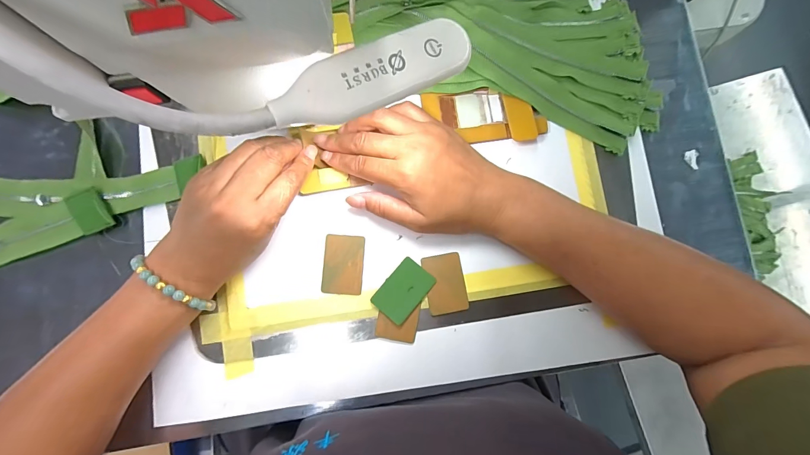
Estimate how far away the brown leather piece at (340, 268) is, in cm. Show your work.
Edge pixels: (345, 235), (340, 294)
Actual span ≈ 5.2 cm
Apparent span = √((345 - 340)² + (294 - 235)²) = 59 px
Focal length ≈ 340 px
Distance from the camera = focal length × actual span / apparent span = 340 × 5.2 / 59 = 30.0 cm
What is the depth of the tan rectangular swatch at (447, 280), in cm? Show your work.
Edge pixels: (439, 254), (450, 313)
Actual span ≈ 5.3 cm
Apparent span = √((450 - 439)² + (313 - 254)²) = 60 px
Distance from the camera = focal length × actual span / apparent span = 340 × 5.3 / 60 = 30.0 cm
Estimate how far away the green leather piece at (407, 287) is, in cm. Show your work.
Edge pixels: (423, 268), (383, 314)
Actual span ≈ 5.4 cm
Apparent span = √((423 - 383)² + (314 - 268)²) = 61 px
Distance from the camera = focal length × actual span / apparent span = 340 × 5.4 / 61 = 30.1 cm
